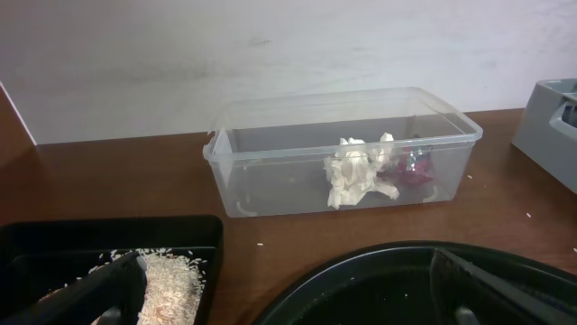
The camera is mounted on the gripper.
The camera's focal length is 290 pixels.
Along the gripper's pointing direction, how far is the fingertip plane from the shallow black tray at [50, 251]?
Around 0.184 m.
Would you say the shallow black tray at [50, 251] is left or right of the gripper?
Left.
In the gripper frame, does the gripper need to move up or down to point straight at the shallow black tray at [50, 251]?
Down.
